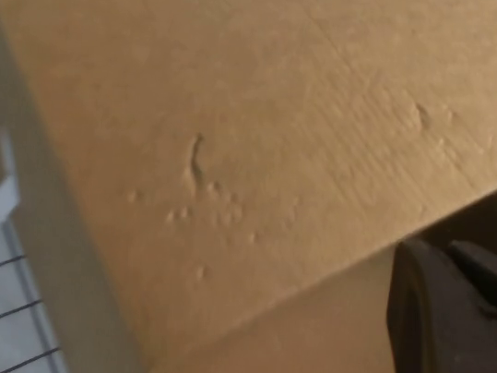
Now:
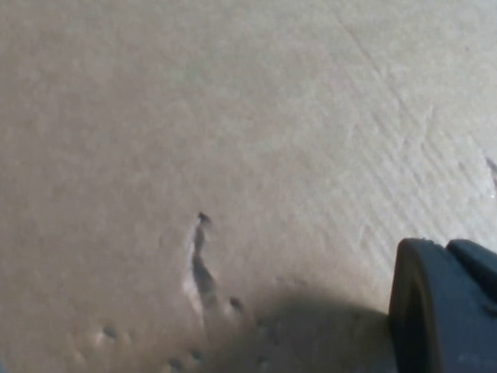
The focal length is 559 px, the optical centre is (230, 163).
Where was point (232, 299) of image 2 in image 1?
[214, 183]
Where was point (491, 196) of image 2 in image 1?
[417, 129]
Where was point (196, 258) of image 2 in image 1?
[193, 159]
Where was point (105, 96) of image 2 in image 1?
[142, 69]
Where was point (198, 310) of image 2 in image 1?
[192, 187]
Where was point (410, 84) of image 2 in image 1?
[360, 56]
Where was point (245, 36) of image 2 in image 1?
[237, 30]
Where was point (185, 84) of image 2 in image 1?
[194, 61]
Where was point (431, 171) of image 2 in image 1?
[368, 113]
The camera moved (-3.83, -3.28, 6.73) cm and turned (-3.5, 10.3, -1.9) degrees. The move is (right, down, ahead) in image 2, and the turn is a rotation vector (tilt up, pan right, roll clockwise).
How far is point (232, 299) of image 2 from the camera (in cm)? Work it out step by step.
In image 1: (214, 183)
Lens distortion: small
Without the rotation = (214, 183) rotated by (3.5, -10.3, 1.9) degrees = (112, 147)
Parallax in y = 147 - 299 = -152 px
Pixels from centre = 147 - 163 = -16 px
Depth = (focal length * move down - pixels from centre * move ahead) / parallax = (559 * (-3.28) - (-16) * 6.73) / (-152) = (-1833.52 - (-107.68)) / (-152) = -1725.84 / (-152) = 11.4 cm
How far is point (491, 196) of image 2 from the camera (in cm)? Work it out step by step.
In image 1: (417, 129)
Lens distortion: small
Without the rotation = (417, 129) rotated by (3.5, -10.3, 1.9) degrees = (313, 101)
Parallax in x = 313 - 491 = -178 px
Pixels from centre = 313 - 230 = 83 px
Depth = (focal length * move right - pixels from centre * move ahead) / parallax = (559 * (-3.83) - 83 * 6.73) / (-178) = (-2140.97 - 558.59) / (-178) = -2699.56 / (-178) = 15.2 cm
